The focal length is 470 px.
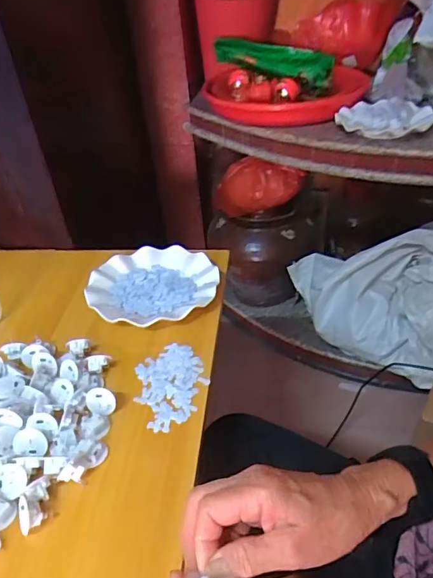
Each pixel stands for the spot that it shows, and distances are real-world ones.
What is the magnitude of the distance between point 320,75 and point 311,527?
0.935 meters

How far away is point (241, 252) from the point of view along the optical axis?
4.016ft

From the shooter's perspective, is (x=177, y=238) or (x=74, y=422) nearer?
(x=74, y=422)

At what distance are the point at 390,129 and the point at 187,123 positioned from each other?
1.708ft

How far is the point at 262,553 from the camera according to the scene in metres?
0.278

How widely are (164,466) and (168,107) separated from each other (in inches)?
36.84

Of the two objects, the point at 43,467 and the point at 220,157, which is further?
the point at 220,157

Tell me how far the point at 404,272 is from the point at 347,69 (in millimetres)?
484

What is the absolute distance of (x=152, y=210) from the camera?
1.461m

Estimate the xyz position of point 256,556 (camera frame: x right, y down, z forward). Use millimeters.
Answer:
(25, 169, 279)

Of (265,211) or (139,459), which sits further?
(265,211)

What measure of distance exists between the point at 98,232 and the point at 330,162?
83.6 centimetres

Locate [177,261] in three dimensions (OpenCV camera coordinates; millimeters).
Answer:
(-60, -40, 740)

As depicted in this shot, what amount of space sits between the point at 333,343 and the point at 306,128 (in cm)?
49.6

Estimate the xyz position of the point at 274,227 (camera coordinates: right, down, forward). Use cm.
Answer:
(14.7, -15.2, 120.5)

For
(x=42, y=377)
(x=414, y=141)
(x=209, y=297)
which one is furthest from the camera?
(x=414, y=141)

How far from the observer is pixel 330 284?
1107 millimetres

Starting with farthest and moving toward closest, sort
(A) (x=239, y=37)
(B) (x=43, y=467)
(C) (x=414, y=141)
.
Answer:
(A) (x=239, y=37) > (C) (x=414, y=141) > (B) (x=43, y=467)

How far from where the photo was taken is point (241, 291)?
4.393 ft

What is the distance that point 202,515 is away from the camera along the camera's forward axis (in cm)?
30.0

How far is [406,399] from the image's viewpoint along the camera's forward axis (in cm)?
112.3

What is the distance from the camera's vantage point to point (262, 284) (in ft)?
4.127

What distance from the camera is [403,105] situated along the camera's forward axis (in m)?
0.928
